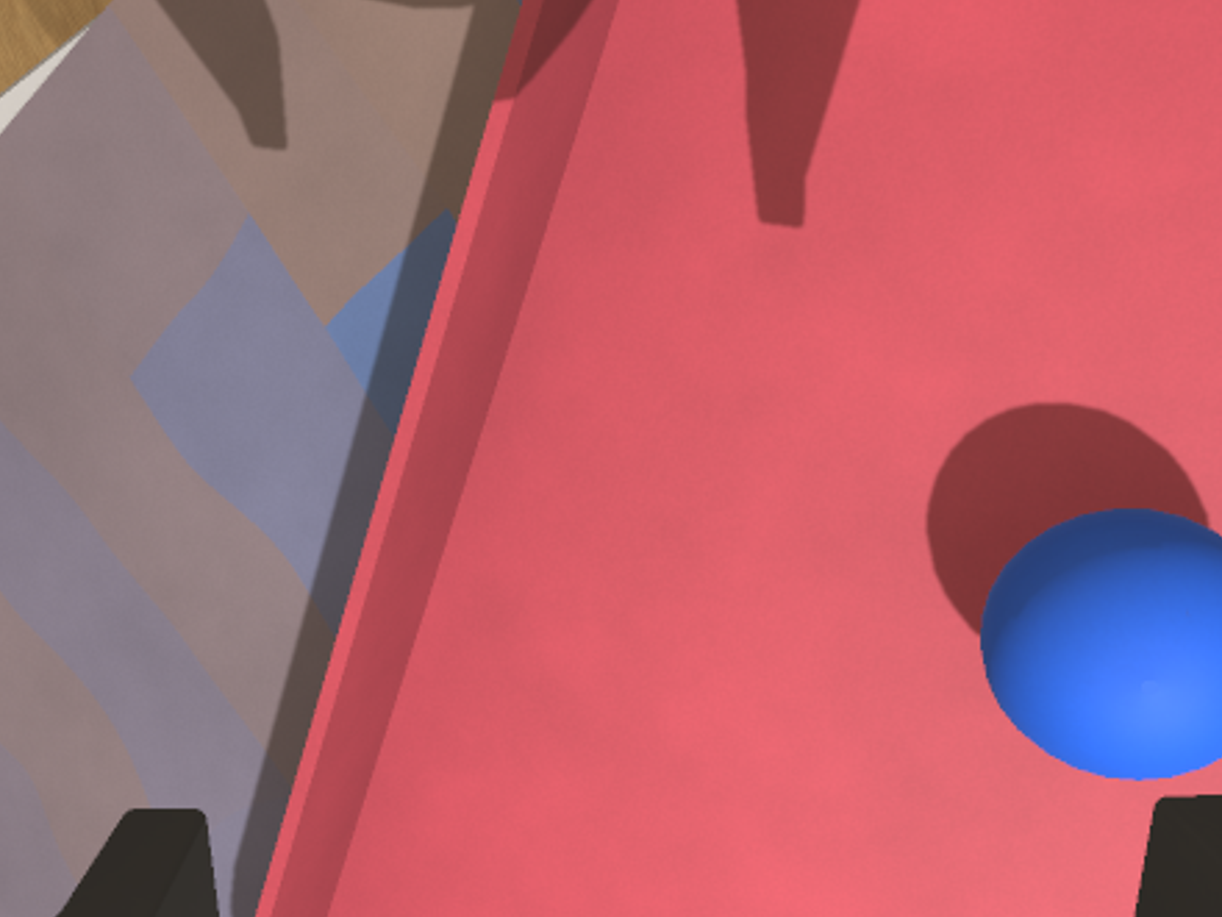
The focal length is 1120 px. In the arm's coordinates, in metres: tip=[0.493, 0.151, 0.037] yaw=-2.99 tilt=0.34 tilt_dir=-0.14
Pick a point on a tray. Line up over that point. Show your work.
Tray: at (781, 498)
Where the gripper would land: (818, 547)
Error right in the picture: about -0.007 m
Error up in the picture: about 0.009 m
Picture right, in the arm's axes = (cos(yaw), sin(yaw)) = (cos(-2.99), sin(-2.99)) = (-0.989, -0.151)
Picture up, in the arm's axes = (-sin(yaw), cos(yaw)) = (0.151, -0.989)
Move = error right * picture right + error up * picture up = -0.007 * (-0.989, -0.151) + 0.009 * (0.151, -0.989) = (0.008, -0.008) m
Goal = tip + move = (0.493, 0.151) + (0.008, -0.008) = (0.501, 0.143) m
Distance to move = sqrt(0.008^2 + (-0.008)^2) = 0.011 m
Lined up already (within 0.02 m)? 0.011 < 0.02, so yes
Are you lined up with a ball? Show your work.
Ball: at (1134, 643)
Where the gripper would land: (818, 547)
Error right in the picture: about 0.047 m
Error up in the picture: about -0.002 m
Picture right, in the arm's axes = (cos(yaw), sin(yaw)) = (cos(-2.99), sin(-2.99)) = (-0.989, -0.151)
Picture up, in the arm's axes = (-sin(yaw), cos(yaw)) = (0.151, -0.989)
Move = error right * picture right + error up * picture up = 0.047 * (-0.989, -0.151) + (-0.002) * (0.151, -0.989) = (-0.047, -0.005) m
Goal = tip + move = (0.493, 0.151) + (-0.047, -0.005) = (0.446, 0.146) m
Distance to move = sqrt((-0.047)^2 + (-0.005)^2) = 0.047 m
Lined up (within 0.02 m)? 0.047 >= 0.02, so no
